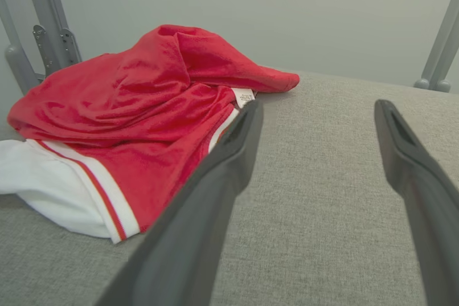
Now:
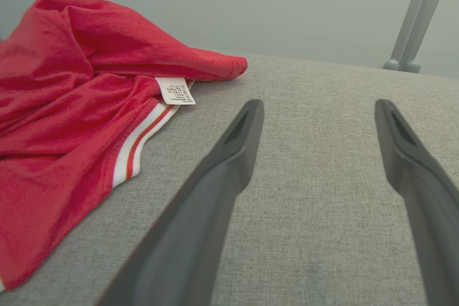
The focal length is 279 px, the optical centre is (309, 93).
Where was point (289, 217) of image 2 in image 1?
[337, 200]
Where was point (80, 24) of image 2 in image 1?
[184, 46]
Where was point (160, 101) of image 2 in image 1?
[235, 106]
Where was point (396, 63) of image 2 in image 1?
[426, 82]
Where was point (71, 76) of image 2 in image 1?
[178, 84]
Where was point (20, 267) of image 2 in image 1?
[149, 217]
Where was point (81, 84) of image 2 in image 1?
[184, 90]
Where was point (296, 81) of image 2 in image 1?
[337, 95]
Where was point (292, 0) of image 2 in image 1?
[330, 23]
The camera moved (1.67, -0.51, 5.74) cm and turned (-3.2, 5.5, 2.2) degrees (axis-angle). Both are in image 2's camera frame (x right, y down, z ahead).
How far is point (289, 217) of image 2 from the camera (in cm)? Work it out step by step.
Match in image 1: (337, 200)
Lens distortion: small
With the camera's turn undone = (337, 200) rotated by (3.2, -5.5, -2.2) degrees = (314, 181)
Disparity in y = 181 - 217 = -36 px
Pixels from centre = 181 - 93 = 88 px
Depth = (focal length * move down - pixels from centre * move ahead) / disparity = (279 * (-0.51) - 88 * 5.74) / (-36) = (-142.29 - 505.12) / (-36) = -647.41 / (-36) = 18.0 cm
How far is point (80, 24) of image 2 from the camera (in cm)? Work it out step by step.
Match in image 1: (184, 46)
Lens distortion: too large to triangulate
Depth ≈ 19.3 cm
